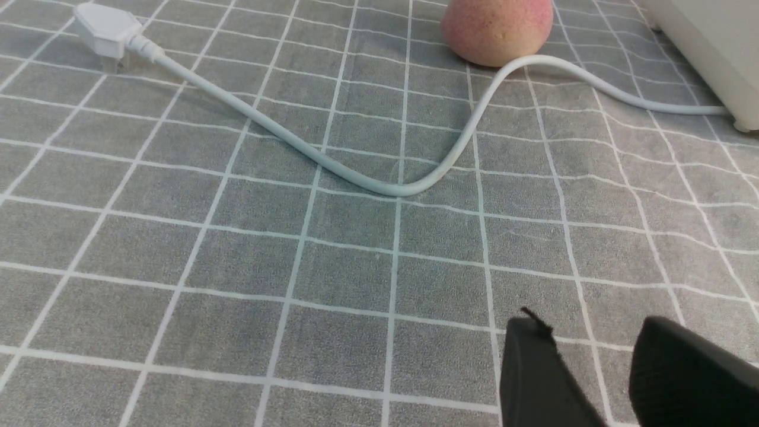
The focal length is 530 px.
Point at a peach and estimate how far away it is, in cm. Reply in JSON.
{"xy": [496, 30], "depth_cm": 37.9}
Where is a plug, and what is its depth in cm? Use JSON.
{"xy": [107, 27], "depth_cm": 30.7}
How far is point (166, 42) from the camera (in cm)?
33.4
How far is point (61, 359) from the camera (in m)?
0.185
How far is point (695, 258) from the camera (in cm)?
30.5
